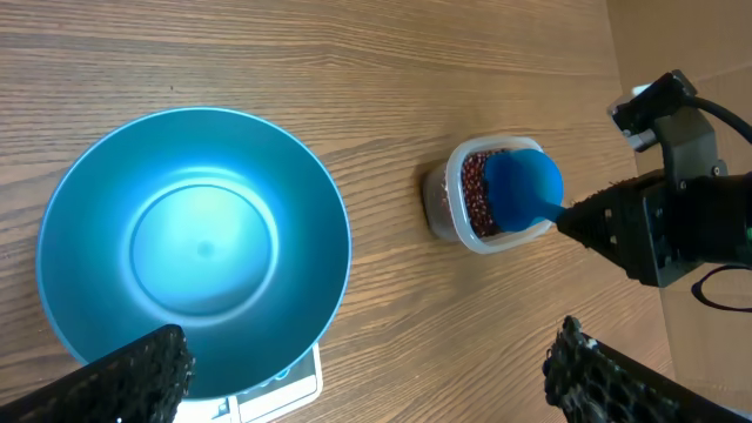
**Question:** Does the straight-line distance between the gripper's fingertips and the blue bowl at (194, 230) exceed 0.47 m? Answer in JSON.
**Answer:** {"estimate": false}

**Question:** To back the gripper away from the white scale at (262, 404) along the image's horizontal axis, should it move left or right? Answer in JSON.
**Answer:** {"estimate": "right"}

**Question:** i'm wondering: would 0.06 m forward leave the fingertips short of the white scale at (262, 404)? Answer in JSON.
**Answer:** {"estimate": true}

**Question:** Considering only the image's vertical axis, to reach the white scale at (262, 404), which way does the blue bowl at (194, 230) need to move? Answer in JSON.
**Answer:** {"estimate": "down"}

